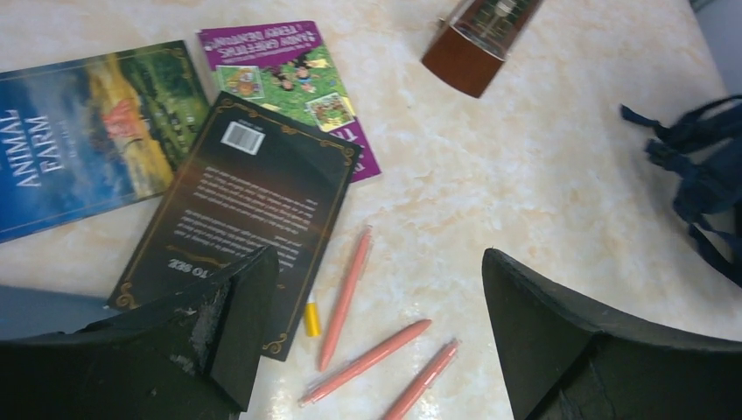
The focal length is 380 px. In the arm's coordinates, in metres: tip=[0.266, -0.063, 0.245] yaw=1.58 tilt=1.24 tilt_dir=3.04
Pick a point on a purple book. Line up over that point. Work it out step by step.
Purple book: pixel (289, 80)
Spot straight below the gripper: (306, 311)
Gap right in the image: about -0.037 m
Gap up in the image: about 0.231 m
Image right, in the arm's axes = (cos(yaw), sin(yaw)) = (cos(1.58), sin(1.58)) = (-0.009, 1.000)
Image up, in the arm's axes = (-sin(yaw), cos(yaw)) = (-1.000, -0.009)
Move = gap right * image right + gap up * image up = -0.037 * (-0.009, 1.000) + 0.231 * (-1.000, -0.009) = (-0.231, -0.039) m
New position = tip + move = (0.266, -0.063) + (-0.231, -0.039) = (0.035, -0.102) m
Distance to move = sqrt((-0.231)^2 + (-0.039)^2) = 0.234 m
Lined up before the move (within 0.02 m)? 0.234 >= 0.02, so no
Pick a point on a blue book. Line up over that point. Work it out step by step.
Blue book: pixel (80, 131)
Spot straight below the gripper: (306, 311)
Gap right in the image: about -0.213 m
Gap up in the image: about 0.149 m
Image right, in the arm's axes = (cos(yaw), sin(yaw)) = (cos(1.58), sin(1.58)) = (-0.009, 1.000)
Image up, in the arm's axes = (-sin(yaw), cos(yaw)) = (-1.000, -0.009)
Move = gap right * image right + gap up * image up = -0.213 * (-0.009, 1.000) + 0.149 * (-1.000, -0.009) = (-0.147, -0.214) m
New position = tip + move = (0.266, -0.063) + (-0.147, -0.214) = (0.119, -0.277) m
Distance to move = sqrt((-0.147)^2 + (-0.214)^2) = 0.260 m
Lined up before the move (within 0.02 m)? 0.260 >= 0.02, so no
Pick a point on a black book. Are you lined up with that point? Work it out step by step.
Black book: pixel (246, 201)
Spot straight below the gripper: (306, 311)
Gap right in the image: about -0.063 m
Gap up in the image: about 0.091 m
Image right, in the arm's axes = (cos(yaw), sin(yaw)) = (cos(1.58), sin(1.58)) = (-0.009, 1.000)
Image up, in the arm's axes = (-sin(yaw), cos(yaw)) = (-1.000, -0.009)
Move = gap right * image right + gap up * image up = -0.063 * (-0.009, 1.000) + 0.091 * (-1.000, -0.009) = (-0.090, -0.064) m
New position = tip + move = (0.266, -0.063) + (-0.090, -0.064) = (0.176, -0.127) m
Distance to move = sqrt((-0.090)^2 + (-0.064)^2) = 0.110 m
Lined up (within 0.02 m)? 0.110 >= 0.02, so no
